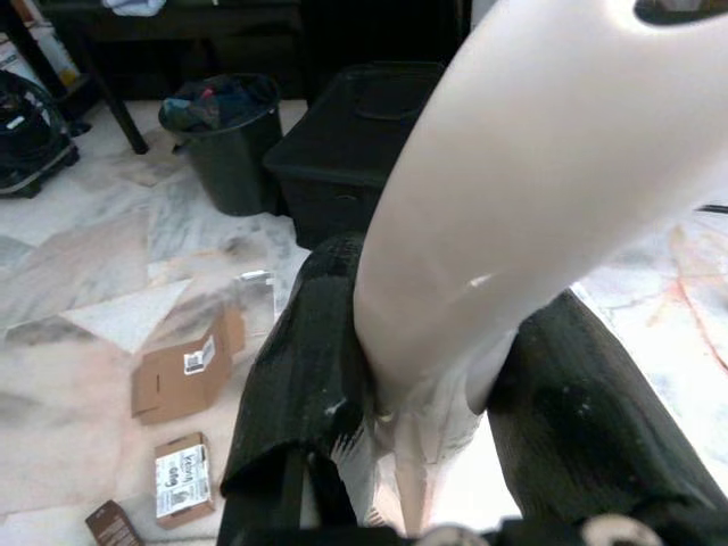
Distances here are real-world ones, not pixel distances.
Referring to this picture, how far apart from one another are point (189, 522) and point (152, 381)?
279 millimetres

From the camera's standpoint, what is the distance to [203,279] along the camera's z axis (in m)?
1.075

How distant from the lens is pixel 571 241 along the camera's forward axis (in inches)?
2.63

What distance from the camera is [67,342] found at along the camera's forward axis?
3.260 ft

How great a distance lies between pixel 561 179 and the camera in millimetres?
62

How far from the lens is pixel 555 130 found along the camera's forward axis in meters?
0.062

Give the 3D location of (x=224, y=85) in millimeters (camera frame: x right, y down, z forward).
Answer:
(-339, -431, 1109)

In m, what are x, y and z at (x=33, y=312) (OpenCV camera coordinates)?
(-0.771, 0.112, 1.065)

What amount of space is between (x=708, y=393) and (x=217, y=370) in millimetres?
861

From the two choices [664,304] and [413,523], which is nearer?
[413,523]

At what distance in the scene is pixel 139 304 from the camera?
1045mm

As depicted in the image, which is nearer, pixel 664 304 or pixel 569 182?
pixel 569 182

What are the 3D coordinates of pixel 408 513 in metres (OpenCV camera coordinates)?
(0.011, 0.061, 0.111)

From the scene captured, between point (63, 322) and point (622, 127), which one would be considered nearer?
point (622, 127)

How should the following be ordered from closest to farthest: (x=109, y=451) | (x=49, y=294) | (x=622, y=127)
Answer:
(x=622, y=127) < (x=109, y=451) < (x=49, y=294)

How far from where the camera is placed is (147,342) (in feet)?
3.178

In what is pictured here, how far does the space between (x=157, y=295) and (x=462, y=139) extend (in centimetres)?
110.7

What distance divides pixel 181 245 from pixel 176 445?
54.5cm

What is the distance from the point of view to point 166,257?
1.140 metres

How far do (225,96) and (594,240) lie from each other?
1.140m

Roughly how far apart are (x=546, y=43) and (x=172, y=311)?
1069 mm

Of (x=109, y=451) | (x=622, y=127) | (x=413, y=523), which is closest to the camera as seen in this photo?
(x=622, y=127)

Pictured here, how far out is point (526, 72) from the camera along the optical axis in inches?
2.50
